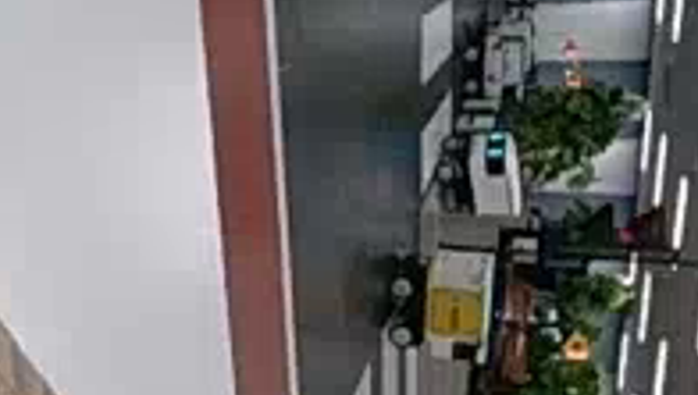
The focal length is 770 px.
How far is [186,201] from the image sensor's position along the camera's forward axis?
0.443 metres

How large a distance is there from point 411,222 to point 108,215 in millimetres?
6148

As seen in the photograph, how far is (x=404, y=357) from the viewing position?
6.291 m

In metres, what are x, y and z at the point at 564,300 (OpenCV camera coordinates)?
(3.383, 1.686, 13.131)

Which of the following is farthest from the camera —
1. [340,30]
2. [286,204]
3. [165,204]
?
[340,30]

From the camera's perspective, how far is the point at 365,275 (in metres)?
4.921

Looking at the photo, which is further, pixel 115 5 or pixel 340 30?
pixel 340 30

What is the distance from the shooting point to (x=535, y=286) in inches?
522.71

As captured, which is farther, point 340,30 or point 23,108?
point 340,30

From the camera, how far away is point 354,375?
15.521 ft

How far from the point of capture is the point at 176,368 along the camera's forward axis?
1.441 feet

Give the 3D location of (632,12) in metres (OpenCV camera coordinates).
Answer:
(4.529, -3.013, 13.797)

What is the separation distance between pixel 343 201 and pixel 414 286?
1.477 m

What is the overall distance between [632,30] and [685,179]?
4377 mm

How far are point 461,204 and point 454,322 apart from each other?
7.547 ft

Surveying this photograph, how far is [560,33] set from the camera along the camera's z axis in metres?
14.143

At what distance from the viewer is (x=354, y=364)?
4.720 m

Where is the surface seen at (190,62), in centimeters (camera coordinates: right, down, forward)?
(-9.2, -7.8, 43.9)

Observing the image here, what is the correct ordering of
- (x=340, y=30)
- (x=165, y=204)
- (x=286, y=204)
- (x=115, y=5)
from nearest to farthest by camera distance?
(x=115, y=5)
(x=165, y=204)
(x=286, y=204)
(x=340, y=30)

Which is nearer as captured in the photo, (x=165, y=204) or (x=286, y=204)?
(x=165, y=204)

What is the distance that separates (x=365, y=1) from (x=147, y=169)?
4.330 meters

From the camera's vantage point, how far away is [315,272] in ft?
12.650

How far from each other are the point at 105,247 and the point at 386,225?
16.959 feet
